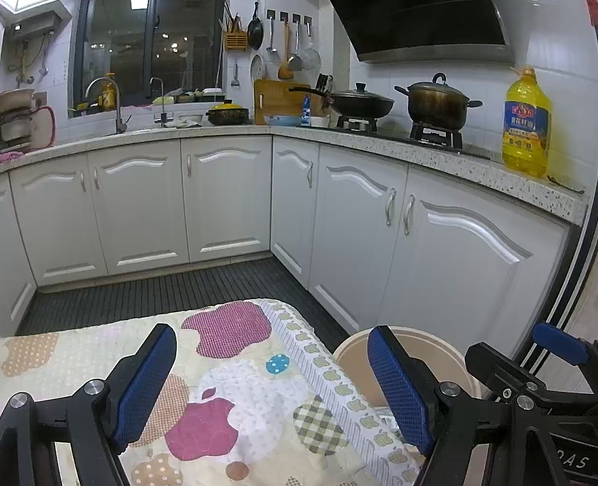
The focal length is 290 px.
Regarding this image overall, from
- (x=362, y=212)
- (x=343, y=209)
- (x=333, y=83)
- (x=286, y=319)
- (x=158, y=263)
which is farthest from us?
(x=333, y=83)

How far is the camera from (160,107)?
4.985 feet

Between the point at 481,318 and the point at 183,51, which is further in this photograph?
the point at 183,51

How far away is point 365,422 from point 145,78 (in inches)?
82.66

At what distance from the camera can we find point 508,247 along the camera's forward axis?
1.577 feet

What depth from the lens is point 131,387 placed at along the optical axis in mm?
69

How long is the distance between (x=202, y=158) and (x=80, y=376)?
1.208 m

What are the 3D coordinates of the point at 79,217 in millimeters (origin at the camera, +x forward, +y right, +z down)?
(1105, -1047, -139)

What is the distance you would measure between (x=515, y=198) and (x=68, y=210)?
1639 mm

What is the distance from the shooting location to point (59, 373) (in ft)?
0.841

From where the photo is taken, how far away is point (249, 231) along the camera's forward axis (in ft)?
5.199

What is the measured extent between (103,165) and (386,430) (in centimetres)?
140.9

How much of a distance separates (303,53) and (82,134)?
4.835 ft

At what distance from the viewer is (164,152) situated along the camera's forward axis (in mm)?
1210

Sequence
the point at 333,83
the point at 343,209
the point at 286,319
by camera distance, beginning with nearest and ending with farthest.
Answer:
the point at 286,319 < the point at 343,209 < the point at 333,83

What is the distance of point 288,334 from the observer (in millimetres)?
391

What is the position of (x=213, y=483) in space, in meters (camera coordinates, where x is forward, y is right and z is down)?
(0.187, -0.071, 0.216)

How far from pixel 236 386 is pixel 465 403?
28.7 centimetres

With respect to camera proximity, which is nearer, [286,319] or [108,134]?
[286,319]

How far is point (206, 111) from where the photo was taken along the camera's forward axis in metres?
1.646

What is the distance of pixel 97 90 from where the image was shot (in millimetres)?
1334

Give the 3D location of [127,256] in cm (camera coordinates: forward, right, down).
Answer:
(131.1, -87.4, 6.4)

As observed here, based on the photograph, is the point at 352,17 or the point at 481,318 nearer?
the point at 481,318
